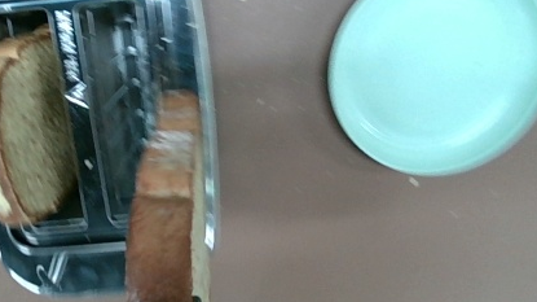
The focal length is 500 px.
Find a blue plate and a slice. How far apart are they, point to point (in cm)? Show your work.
Blue plate: at (444, 62), depth ~ 46.5 cm
Slice: at (16, 116), depth ~ 27.3 cm
Offset across the image ~ 33.4 cm
Depth offset = 46.5 - 27.3 = 19.2 cm
Total distance = sqrt(offset across the image**2 + depth offset**2) = sqrt(33.4**2 + 19.2**2) = 38.5 cm
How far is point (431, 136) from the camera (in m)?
0.484
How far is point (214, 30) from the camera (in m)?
0.466
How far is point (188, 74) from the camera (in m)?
0.295
